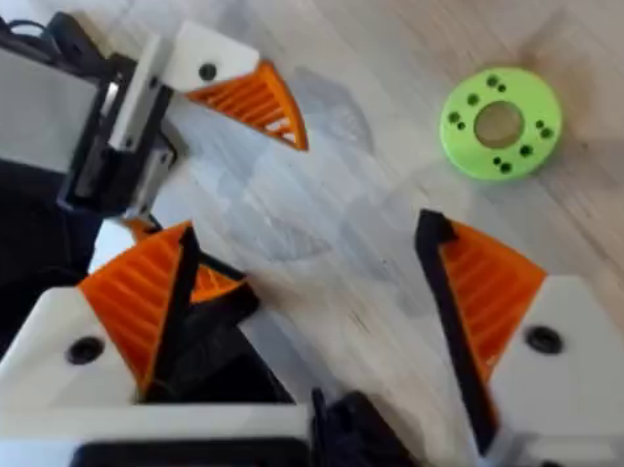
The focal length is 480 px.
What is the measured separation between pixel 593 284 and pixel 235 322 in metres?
0.318

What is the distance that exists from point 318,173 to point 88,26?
293mm

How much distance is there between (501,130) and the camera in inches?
15.54

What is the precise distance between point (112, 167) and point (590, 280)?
372mm

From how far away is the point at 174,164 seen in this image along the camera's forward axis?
0.489 m

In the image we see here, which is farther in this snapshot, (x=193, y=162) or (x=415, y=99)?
(x=193, y=162)

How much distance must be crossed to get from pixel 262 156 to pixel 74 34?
0.796ft

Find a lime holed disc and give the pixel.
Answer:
(501, 122)

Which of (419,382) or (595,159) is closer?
(595,159)

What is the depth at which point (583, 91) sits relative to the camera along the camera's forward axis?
0.377 metres

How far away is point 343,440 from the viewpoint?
1.536ft

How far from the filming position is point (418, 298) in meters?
0.438

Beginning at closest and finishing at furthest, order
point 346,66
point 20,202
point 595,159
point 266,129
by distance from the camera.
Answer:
point 266,129
point 595,159
point 346,66
point 20,202

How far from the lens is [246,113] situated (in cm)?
28.4

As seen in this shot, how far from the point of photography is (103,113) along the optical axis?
272mm

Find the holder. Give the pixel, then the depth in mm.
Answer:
(472, 146), 389 mm

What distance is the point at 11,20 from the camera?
52.1 cm

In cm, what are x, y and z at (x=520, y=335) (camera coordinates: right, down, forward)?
(4.5, 2.2, 10.5)

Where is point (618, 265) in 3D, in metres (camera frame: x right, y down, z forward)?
(0.244, 0.026, 0.390)
